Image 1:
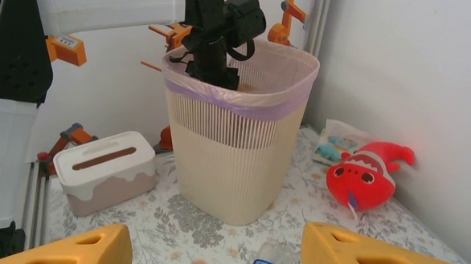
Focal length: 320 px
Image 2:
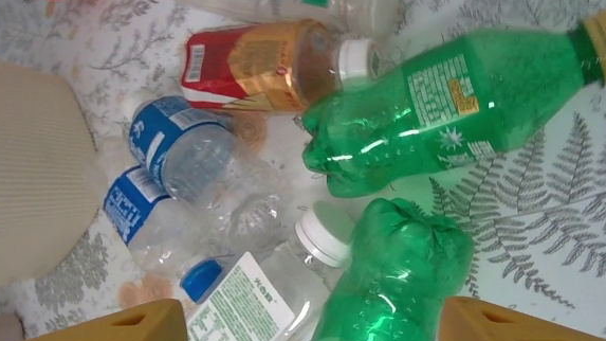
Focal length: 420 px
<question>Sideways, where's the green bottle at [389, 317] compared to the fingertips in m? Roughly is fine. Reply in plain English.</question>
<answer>That's 0.04m to the right.</answer>
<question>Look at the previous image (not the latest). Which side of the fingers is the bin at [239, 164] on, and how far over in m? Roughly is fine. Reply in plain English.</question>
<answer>About 0.04m to the right, I think.</answer>
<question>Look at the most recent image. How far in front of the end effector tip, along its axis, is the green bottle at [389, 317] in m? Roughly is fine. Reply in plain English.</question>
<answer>About 0.08m.</answer>
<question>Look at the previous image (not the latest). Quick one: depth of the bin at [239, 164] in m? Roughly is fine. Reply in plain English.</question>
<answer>Somewhere near 0.53m.</answer>
